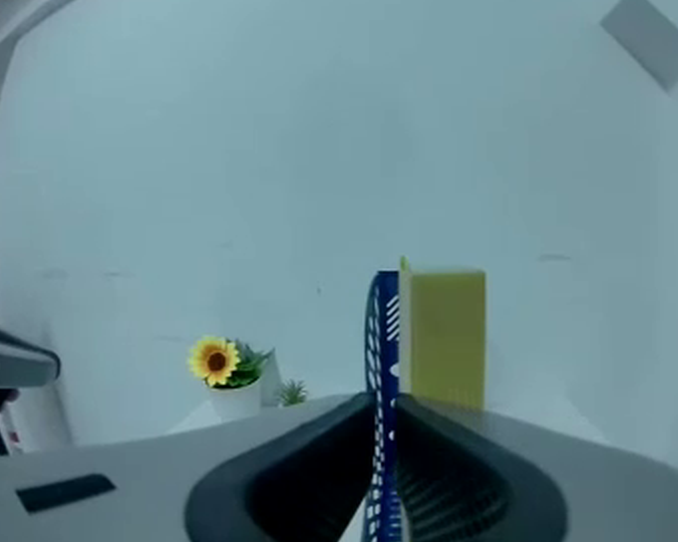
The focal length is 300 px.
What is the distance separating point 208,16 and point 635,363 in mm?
1327

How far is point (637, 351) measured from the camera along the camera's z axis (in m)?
0.457

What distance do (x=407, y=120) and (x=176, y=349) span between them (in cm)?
72.0

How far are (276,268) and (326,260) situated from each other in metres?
0.105

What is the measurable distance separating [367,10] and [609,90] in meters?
0.569

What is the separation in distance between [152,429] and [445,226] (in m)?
0.894

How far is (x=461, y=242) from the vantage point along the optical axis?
0.528 m

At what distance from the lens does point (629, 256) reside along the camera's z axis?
45.2 cm

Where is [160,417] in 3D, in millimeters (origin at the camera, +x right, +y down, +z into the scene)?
(-473, 382, 712)

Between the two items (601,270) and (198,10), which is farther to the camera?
(198,10)

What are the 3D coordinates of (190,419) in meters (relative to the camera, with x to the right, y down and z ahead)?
(-0.313, 0.307, 0.578)

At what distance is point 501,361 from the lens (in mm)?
525

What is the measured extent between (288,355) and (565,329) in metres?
0.565

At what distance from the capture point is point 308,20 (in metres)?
0.564

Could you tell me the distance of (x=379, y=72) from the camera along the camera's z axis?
54.0cm

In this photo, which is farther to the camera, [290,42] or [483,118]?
[290,42]

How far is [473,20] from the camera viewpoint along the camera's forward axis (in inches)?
19.17

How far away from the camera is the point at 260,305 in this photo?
622 millimetres

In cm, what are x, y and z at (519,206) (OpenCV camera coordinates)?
(34.0, -12.2, 50.0)

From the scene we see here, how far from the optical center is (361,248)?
0.569m

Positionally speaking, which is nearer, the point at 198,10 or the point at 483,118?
the point at 483,118
